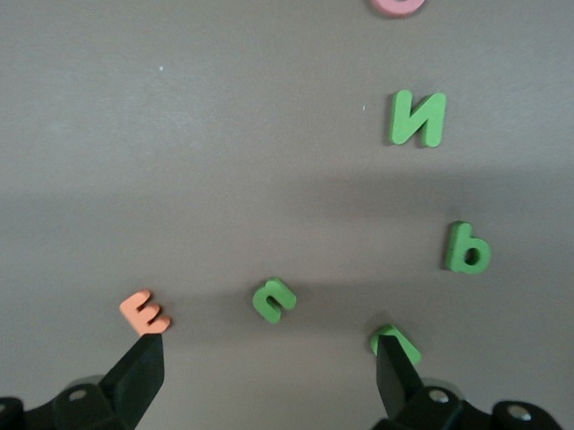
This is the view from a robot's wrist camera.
From the look of it, the orange letter at (144, 313) is 0.244 m from the camera.
The straight-line distance between the orange letter at (144, 313) and the spot at (551, 344) is 0.279 m.
Measured from the camera, the green n-shaped letter at (261, 302) is 0.240 m away.
Relative to the camera, the spot at (388, 53) sits at a depth of 0.217 m.
Looking through the camera, the spot at (551, 344) is about 0.245 m away.
